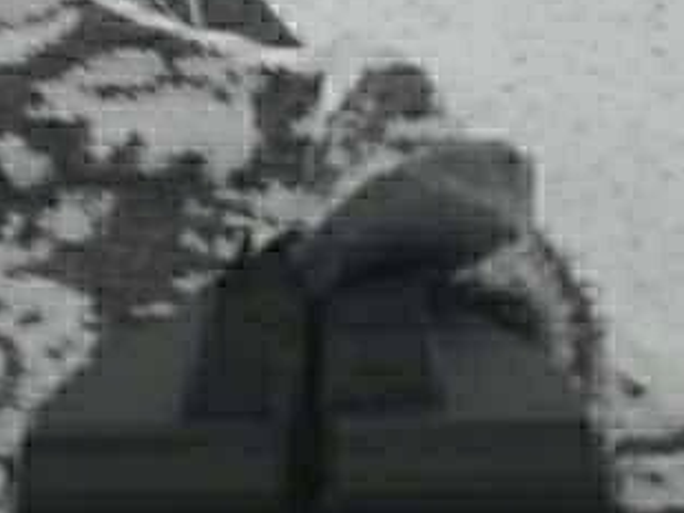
Question: Please tell me the depth of the spot at (667, 253) as seen from the camera.
Answer: 20.7 cm.

Question: How far is the spot at (576, 226) from me, looking through this camera?
Answer: 20.2 cm.

Question: How long would a straight line from the spot at (656, 158) to the spot at (587, 32) be?
Answer: 2.6 cm.

Question: If you measured from the camera, would the spot at (377, 5) or the spot at (209, 211) be closer?
Answer: The spot at (209, 211).

